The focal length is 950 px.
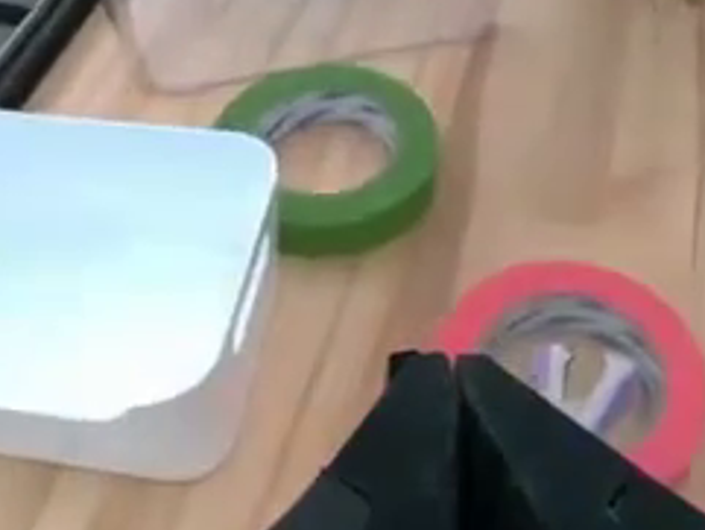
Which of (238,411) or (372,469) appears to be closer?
(372,469)

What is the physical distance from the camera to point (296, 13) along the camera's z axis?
1.863ft

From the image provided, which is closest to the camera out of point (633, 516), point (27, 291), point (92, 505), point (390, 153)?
point (633, 516)

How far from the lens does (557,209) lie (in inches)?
19.48

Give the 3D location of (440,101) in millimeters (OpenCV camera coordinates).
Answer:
(51, -96, 551)

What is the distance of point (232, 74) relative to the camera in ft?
1.872

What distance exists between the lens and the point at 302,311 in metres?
0.462

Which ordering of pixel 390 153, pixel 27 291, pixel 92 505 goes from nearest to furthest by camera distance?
pixel 92 505 < pixel 27 291 < pixel 390 153

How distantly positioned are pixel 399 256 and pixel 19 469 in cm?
20.4

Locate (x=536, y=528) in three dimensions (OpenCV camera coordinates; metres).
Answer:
(0.014, 0.019, 0.070)

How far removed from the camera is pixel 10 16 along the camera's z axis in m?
2.025

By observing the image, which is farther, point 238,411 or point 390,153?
point 390,153

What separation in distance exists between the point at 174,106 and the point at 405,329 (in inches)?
8.19

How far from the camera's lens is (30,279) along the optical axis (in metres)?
0.476

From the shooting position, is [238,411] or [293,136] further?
[293,136]

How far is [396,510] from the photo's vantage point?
6.9 cm

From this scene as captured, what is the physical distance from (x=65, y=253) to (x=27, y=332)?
4.8 cm

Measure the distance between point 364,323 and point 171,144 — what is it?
123 millimetres

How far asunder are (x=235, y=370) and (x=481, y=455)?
30.6cm

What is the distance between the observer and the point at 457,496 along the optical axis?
75 mm

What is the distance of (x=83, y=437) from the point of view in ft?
1.252

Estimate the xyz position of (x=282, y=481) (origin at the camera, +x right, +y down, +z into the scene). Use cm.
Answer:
(-3.0, 9.2, 40.7)

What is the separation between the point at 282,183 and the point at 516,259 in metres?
0.134
